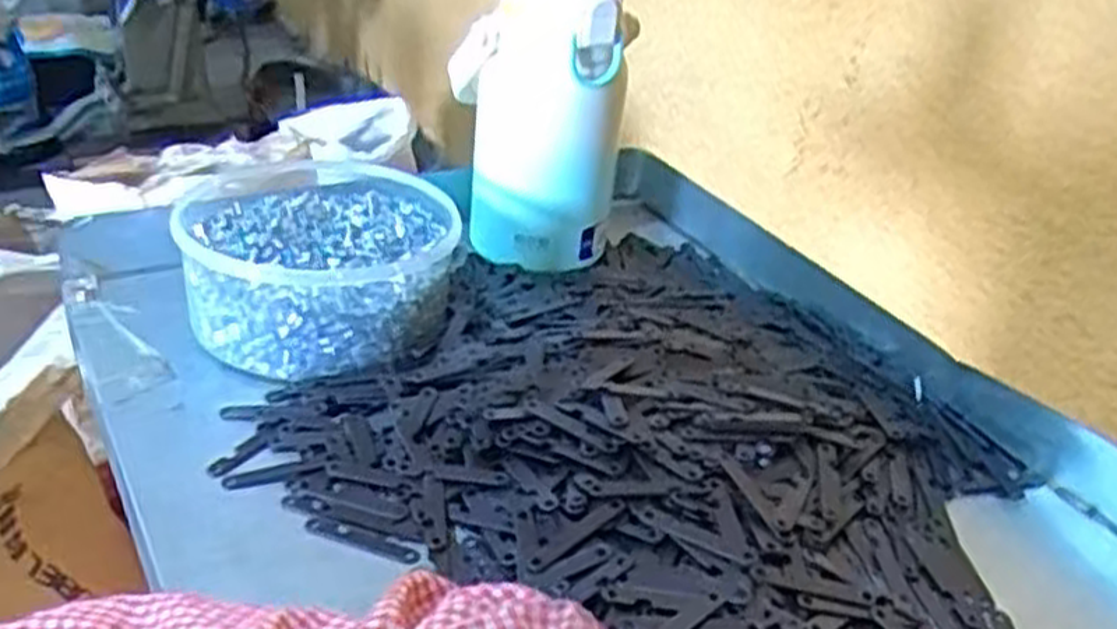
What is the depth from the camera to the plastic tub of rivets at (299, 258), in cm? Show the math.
Opposite edges: (171, 238), (465, 240)
True size across the line of sight: about 16.7 cm
Size in pixels = sqrt((465 - 171)^2 + (240 - 238)^2) = 294 px
Focal length: about 1040 px
Distance = focal length * true size / size in pixels = 1040 * 16.7 / 294 = 59.1 cm
